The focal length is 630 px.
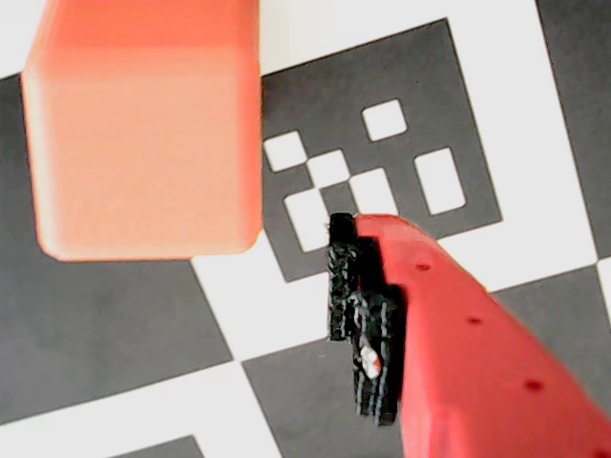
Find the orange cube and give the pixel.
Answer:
[143,124]

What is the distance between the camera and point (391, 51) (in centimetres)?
7.6

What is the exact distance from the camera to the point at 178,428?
10.0cm

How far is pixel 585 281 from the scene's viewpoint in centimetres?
9.1

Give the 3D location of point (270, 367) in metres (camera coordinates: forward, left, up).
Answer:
(0.095, 0.009, -0.022)

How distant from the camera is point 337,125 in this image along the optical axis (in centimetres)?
7.9

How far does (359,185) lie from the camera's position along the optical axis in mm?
83

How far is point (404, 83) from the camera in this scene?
77mm

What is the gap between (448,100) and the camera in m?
0.078

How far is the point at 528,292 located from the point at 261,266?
3.9 cm

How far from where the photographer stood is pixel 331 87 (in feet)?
0.253

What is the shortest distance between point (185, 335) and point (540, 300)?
5.3 centimetres

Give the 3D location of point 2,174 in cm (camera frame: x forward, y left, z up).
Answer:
(8.0, 4.3, 0.7)

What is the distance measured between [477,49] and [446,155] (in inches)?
0.55

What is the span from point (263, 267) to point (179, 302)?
0.014m
